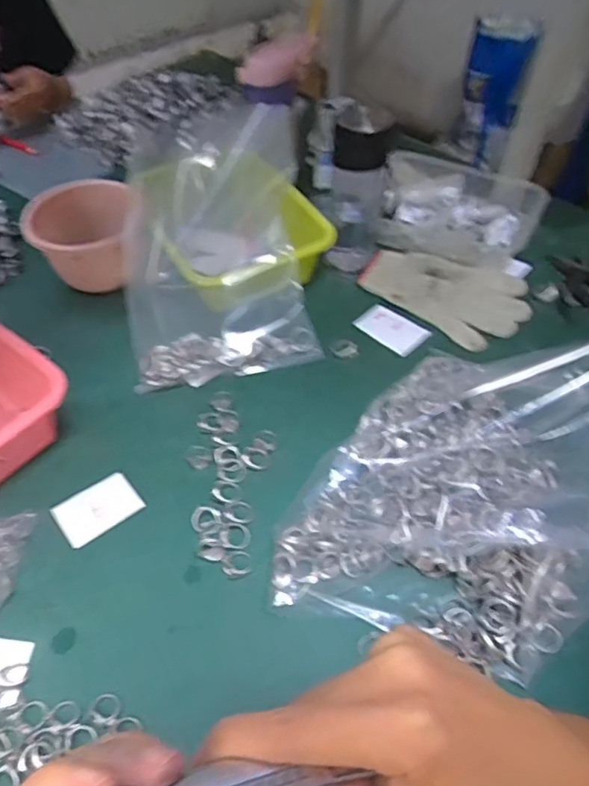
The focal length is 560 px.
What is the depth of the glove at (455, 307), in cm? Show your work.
Opposite edges: (379, 250), (516, 332)
True size ~ 20.2 cm
Apparent size = sqrt((516 - 379)**2 + (332 - 250)**2) = 160 px
Distance = focal length * true size / apparent size = 560 * 20.2 / 160 = 70.7 cm
